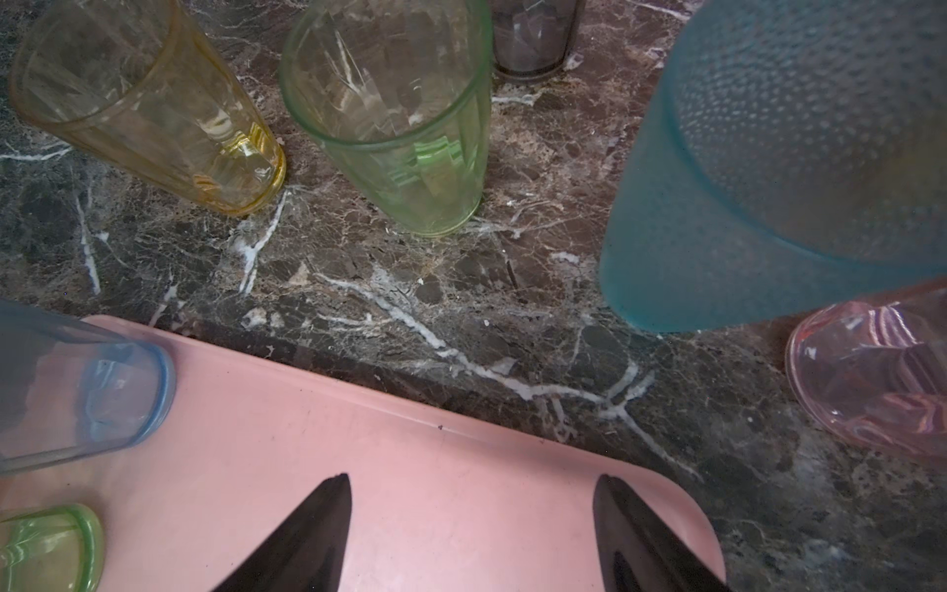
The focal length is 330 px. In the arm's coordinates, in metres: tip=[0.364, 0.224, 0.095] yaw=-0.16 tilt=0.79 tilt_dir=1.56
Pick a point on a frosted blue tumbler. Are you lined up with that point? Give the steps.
Frosted blue tumbler: at (87, 383)
Where the gripper would land if it went straight down: (488, 463)
Offset right in the image: about -0.186 m
Offset up in the image: about 0.037 m
Image right, in the arm's axes = (cos(yaw), sin(yaw)) = (cos(-0.16), sin(-0.16)) = (0.987, -0.159)
Image up, in the arm's axes = (-sin(yaw), cos(yaw)) = (0.159, 0.987)
Move = offset right * image right + offset up * image up = -0.186 * (0.987, -0.159) + 0.037 * (0.159, 0.987) = (-0.178, 0.066) m
Goal = tip + move = (0.364, 0.224) + (-0.178, 0.066) = (0.186, 0.290) m
Distance to move = sqrt((-0.178)^2 + 0.066^2) = 0.190 m
Lined up (within 0.02 m)? 0.190 >= 0.02, so no
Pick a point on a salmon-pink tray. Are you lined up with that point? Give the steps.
Salmon-pink tray: at (471, 496)
Where the gripper would land if it went straight down: (488, 463)
Offset right in the image: about -0.009 m
Offset up in the image: about -0.015 m
Image right, in the arm's axes = (cos(yaw), sin(yaw)) = (cos(-0.16), sin(-0.16)) = (0.987, -0.159)
Image up, in the arm's axes = (-sin(yaw), cos(yaw)) = (0.159, 0.987)
Move = offset right * image right + offset up * image up = -0.009 * (0.987, -0.159) + (-0.015) * (0.159, 0.987) = (-0.011, -0.013) m
Goal = tip + move = (0.364, 0.224) + (-0.011, -0.013) = (0.353, 0.211) m
Distance to move = sqrt((-0.011)^2 + (-0.013)^2) = 0.017 m
Lined up (within 0.02 m)? 0.017 < 0.02, so yes
